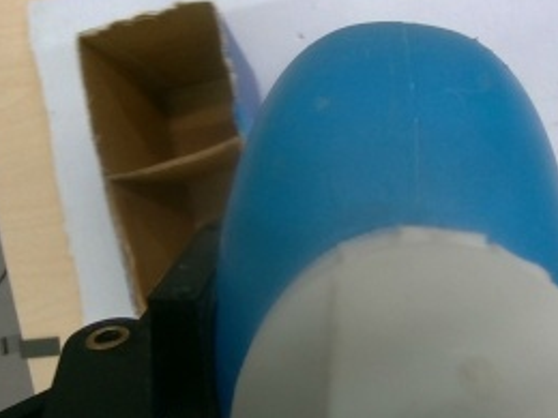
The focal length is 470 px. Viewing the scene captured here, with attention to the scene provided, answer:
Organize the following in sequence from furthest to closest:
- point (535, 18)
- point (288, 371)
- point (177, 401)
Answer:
1. point (535, 18)
2. point (177, 401)
3. point (288, 371)

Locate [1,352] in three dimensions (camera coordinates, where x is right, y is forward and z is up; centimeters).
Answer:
(-71.0, 126.7, -37.1)

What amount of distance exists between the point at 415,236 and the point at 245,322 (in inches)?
1.35

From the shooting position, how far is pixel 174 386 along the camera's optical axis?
0.090 meters

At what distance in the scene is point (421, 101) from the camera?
0.084 meters

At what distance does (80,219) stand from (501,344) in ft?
1.645

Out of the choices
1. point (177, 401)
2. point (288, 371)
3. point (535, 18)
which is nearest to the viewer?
point (288, 371)

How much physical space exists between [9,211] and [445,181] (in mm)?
529

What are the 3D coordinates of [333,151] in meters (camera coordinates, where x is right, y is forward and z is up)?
(0.010, 0.083, 0.010)

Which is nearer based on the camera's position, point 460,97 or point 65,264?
point 460,97

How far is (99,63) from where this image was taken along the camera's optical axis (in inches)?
13.13

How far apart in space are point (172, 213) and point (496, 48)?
35.7 cm

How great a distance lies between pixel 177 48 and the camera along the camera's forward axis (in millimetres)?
359

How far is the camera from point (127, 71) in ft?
1.252

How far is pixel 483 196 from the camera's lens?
0.256 feet

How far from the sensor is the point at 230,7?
1.564 ft

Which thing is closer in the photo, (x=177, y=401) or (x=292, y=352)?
(x=292, y=352)

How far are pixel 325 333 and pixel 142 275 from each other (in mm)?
305

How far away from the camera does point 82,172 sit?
499 millimetres

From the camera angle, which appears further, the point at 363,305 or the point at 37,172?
the point at 37,172

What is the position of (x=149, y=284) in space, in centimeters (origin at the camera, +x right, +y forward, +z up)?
(-9.5, 35.5, -5.6)

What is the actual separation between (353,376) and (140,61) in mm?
355

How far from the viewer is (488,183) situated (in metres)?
0.079
